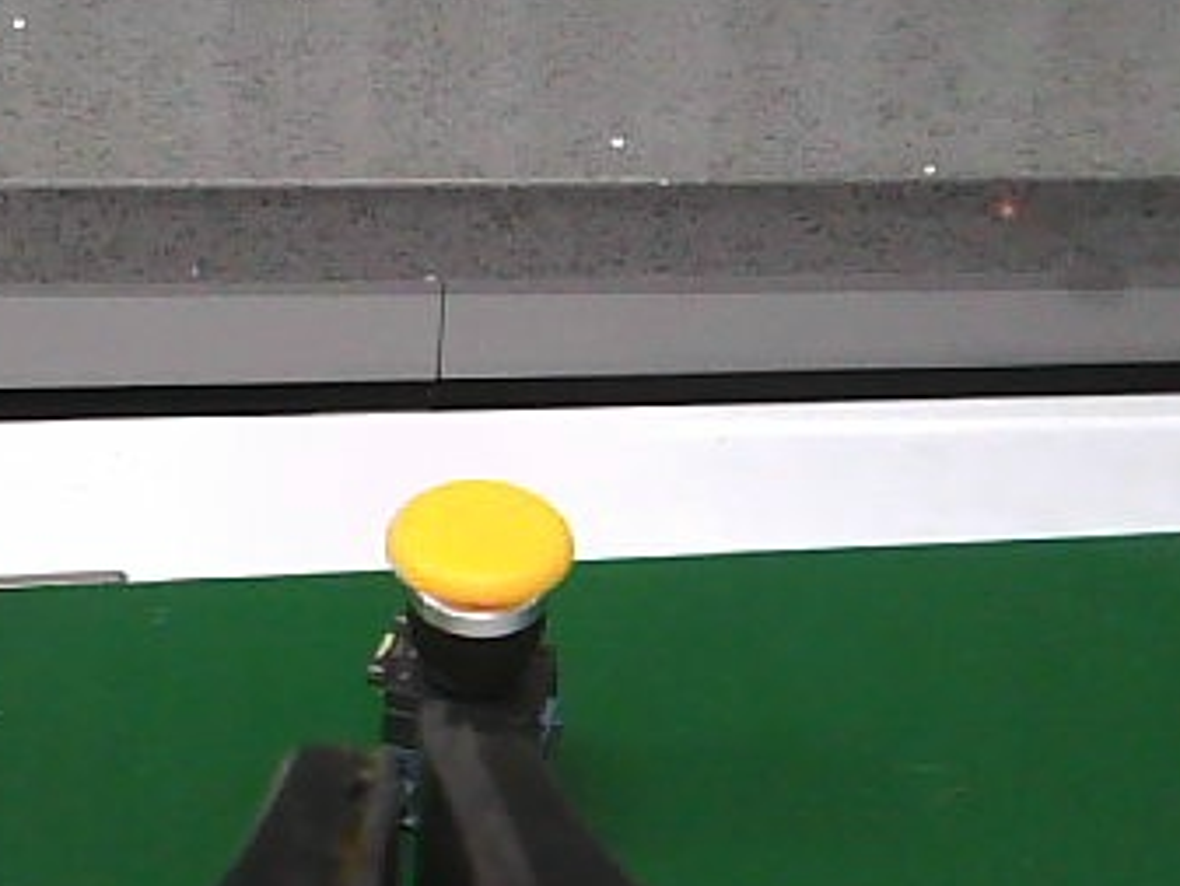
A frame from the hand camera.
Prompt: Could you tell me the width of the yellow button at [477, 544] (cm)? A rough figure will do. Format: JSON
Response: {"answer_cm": 4}

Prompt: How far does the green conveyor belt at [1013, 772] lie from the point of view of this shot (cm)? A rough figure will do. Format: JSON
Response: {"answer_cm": 40}

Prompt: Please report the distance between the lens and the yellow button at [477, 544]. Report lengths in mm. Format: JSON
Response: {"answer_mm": 353}

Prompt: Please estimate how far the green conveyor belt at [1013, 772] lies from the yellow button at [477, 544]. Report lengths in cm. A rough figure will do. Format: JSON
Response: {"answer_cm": 14}

